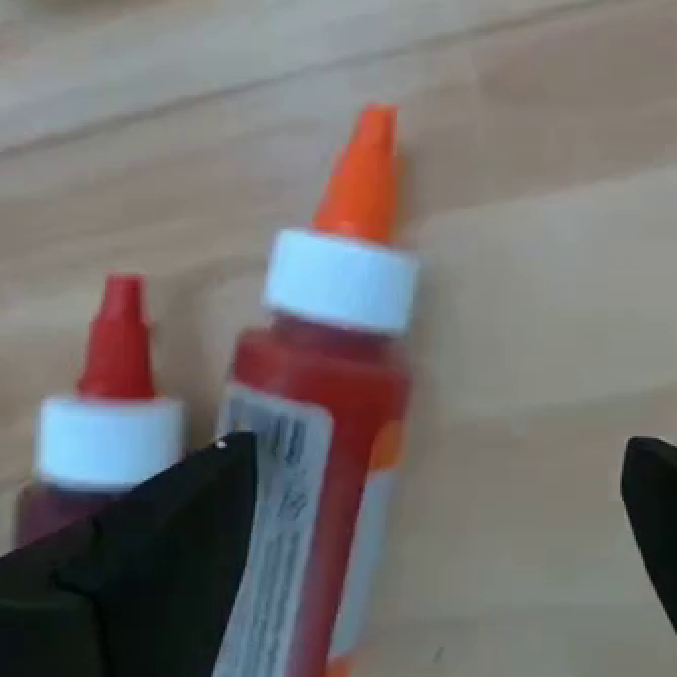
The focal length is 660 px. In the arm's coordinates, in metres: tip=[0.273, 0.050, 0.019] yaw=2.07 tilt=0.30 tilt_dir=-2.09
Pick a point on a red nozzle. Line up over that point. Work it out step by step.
Red nozzle: pixel (118, 359)
Spot straight below the gripper: (458, 416)
Gap right in the picture ~ -0.067 m
Gap up in the picture ~ 0.014 m
Picture right, in the arm's axes = (cos(yaw), sin(yaw)) = (cos(2.07), sin(2.07)) = (-0.479, 0.878)
Picture up, in the arm's axes = (-sin(yaw), cos(yaw)) = (-0.878, -0.479)
Move = gap right * picture right + gap up * picture up = -0.067 * (-0.479, 0.878) + 0.014 * (-0.878, -0.479) = (0.020, -0.066) m
Goal = tip + move = (0.273, 0.050) + (0.020, -0.066) = (0.293, -0.016) m
Length of the move = sqrt(0.020**2 + (-0.066)**2) = 0.069 m
Lined up before the move (within 0.02 m)? 0.069 >= 0.02, so no
